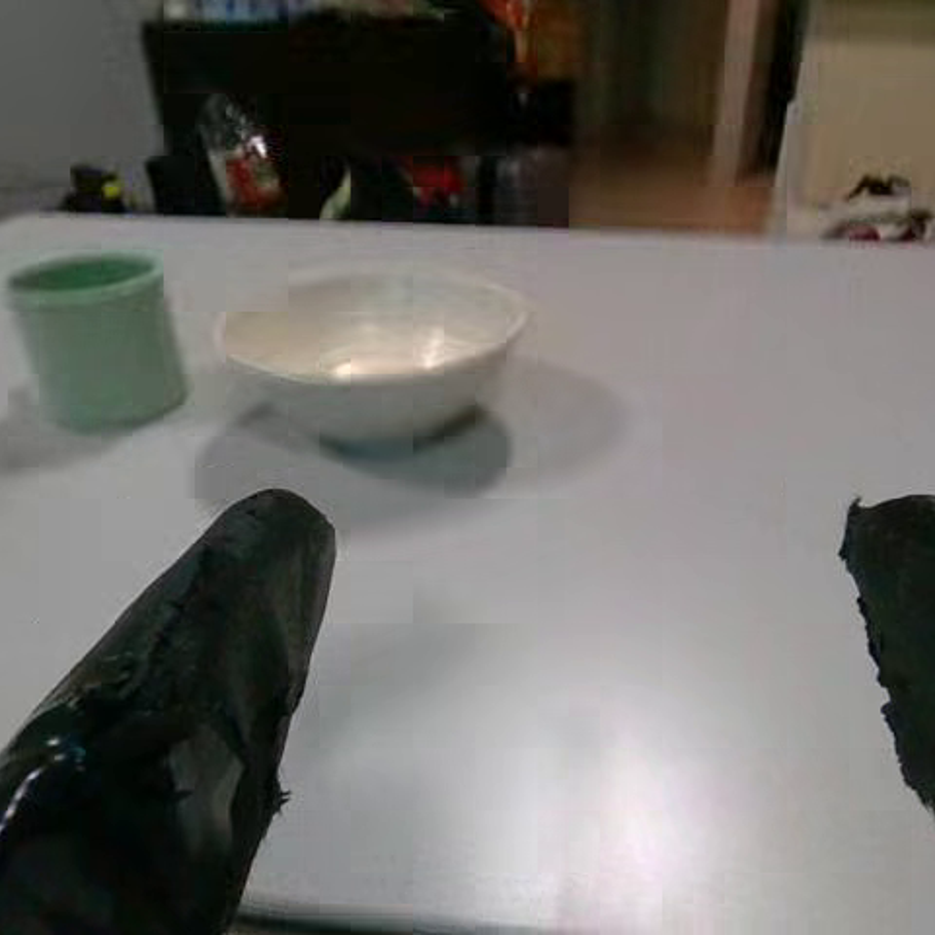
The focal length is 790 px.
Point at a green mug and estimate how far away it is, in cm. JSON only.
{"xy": [94, 316], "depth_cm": 39.9}
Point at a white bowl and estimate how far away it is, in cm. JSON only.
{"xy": [371, 355], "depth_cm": 44.9}
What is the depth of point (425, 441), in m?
0.418
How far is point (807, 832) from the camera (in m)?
0.225
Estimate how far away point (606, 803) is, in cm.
23.6
